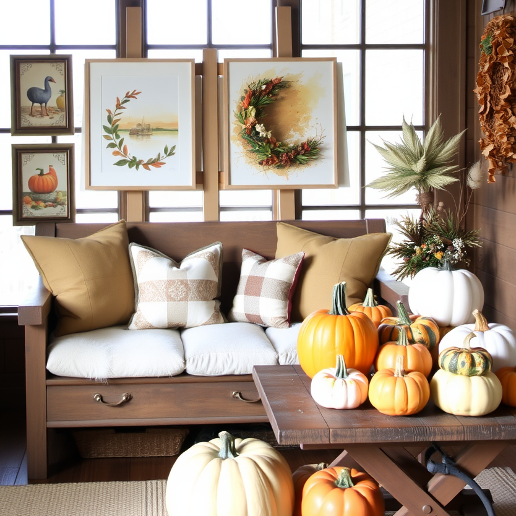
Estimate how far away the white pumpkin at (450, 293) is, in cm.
301.6
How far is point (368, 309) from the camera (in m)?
2.527
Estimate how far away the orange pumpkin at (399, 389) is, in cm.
209.6
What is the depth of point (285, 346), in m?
3.109
